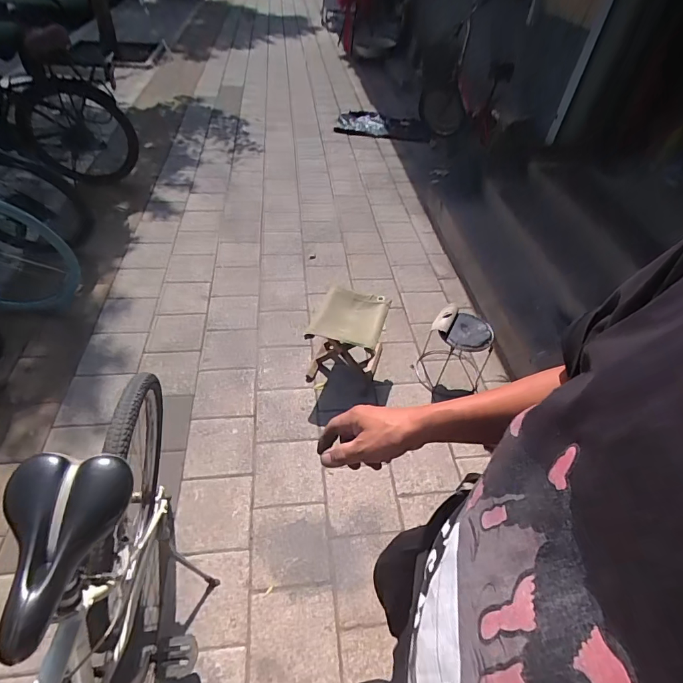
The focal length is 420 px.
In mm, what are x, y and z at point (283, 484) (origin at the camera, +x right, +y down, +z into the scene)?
(-203, 498, 1469)

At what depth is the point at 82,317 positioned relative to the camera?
5.990 ft

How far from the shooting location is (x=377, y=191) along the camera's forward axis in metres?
2.791

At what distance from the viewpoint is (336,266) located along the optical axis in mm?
2278

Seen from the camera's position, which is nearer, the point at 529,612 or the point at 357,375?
the point at 529,612

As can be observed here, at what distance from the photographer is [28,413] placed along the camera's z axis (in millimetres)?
1527

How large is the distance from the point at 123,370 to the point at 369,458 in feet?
4.901

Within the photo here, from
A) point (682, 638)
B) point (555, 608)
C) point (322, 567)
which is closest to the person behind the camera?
point (682, 638)

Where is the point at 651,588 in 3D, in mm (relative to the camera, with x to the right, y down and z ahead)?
(124, 99, 168)

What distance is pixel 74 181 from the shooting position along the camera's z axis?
7.449 ft

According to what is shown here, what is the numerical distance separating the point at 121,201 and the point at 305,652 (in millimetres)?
2308

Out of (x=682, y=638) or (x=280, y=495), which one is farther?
(x=280, y=495)

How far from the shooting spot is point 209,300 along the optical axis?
6.622 feet

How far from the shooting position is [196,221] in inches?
93.03

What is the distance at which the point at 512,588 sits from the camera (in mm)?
248

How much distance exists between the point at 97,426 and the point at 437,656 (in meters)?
1.580

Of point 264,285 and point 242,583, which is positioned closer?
point 242,583

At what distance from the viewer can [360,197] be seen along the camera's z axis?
2.679 m

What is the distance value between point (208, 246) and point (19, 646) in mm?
2006

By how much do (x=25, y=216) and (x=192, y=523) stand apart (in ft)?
4.029

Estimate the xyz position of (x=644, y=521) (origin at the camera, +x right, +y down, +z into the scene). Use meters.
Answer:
(0.130, 0.077, 0.180)

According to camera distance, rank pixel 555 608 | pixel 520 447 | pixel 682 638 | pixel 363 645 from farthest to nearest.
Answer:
pixel 363 645, pixel 520 447, pixel 555 608, pixel 682 638

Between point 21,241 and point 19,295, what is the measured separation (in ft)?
1.062
